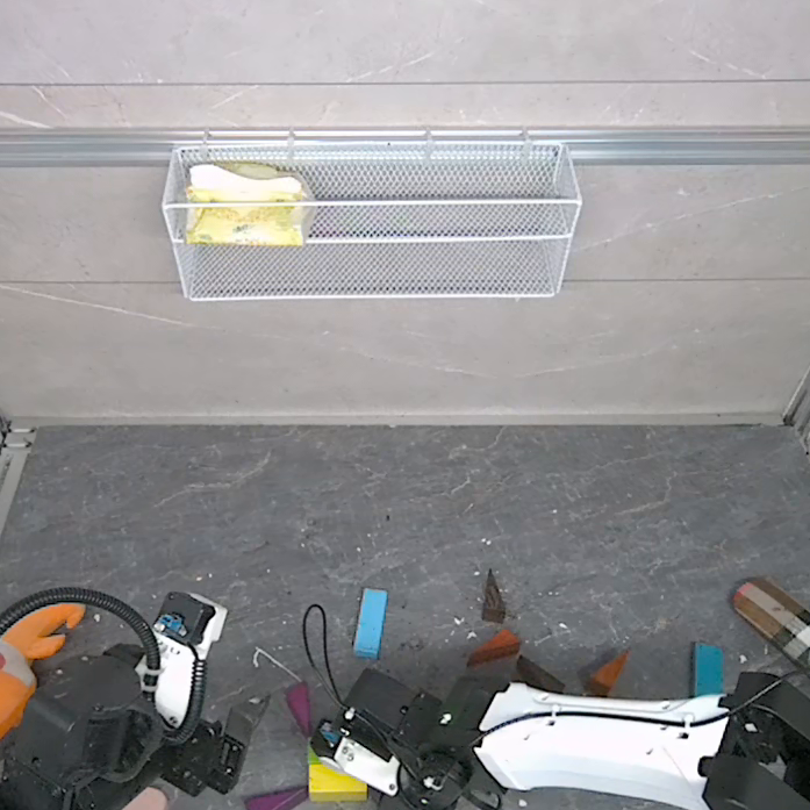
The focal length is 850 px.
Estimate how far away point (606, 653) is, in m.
0.99
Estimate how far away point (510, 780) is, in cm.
61.3
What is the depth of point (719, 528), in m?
1.12
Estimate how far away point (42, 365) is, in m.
1.21
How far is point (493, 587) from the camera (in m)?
1.02
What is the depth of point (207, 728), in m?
0.61
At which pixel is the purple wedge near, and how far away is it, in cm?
(266, 808), 85.8 cm
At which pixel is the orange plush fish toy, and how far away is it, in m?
(6, 679), 0.884 m
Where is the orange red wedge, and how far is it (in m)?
(506, 644), 0.982 m
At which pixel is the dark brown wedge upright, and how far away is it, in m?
(494, 609), 1.004 m
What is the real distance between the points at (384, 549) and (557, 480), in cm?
26.8
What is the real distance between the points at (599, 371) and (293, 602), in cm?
54.6
